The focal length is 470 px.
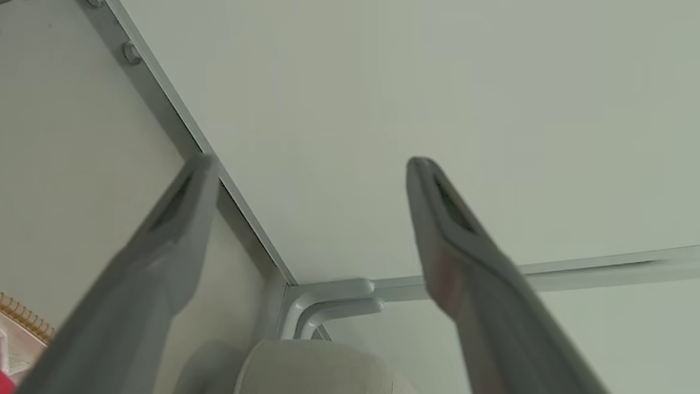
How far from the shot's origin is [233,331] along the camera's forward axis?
86.4 cm

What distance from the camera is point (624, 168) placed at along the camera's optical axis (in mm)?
690

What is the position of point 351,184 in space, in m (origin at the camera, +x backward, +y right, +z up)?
(-0.764, 0.003, 0.022)

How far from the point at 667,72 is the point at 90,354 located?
26.95 inches

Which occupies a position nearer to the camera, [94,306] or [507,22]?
[94,306]

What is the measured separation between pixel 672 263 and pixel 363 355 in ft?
1.76

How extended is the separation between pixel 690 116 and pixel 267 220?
0.64 m

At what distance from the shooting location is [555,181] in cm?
72.2

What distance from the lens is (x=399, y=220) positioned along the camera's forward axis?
808 mm

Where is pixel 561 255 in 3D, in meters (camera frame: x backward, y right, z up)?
(-0.835, 0.353, -0.094)

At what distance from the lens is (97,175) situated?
60.1 centimetres

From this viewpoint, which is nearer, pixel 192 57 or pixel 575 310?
pixel 192 57

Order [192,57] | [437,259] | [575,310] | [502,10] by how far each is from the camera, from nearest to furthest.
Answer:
[437,259] < [502,10] < [192,57] < [575,310]

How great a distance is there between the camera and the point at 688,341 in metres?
0.96

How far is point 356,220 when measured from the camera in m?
0.82

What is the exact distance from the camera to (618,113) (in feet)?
2.06

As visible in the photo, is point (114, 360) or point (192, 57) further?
point (192, 57)

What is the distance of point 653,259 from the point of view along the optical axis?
0.82 metres

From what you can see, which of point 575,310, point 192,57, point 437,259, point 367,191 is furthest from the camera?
point 575,310

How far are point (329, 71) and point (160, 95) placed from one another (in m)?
0.32

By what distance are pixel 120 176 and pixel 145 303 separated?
64.1cm

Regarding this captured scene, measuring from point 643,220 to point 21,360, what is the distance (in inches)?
32.31

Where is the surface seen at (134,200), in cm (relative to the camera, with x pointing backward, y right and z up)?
(-66.4, -31.5, -0.6)
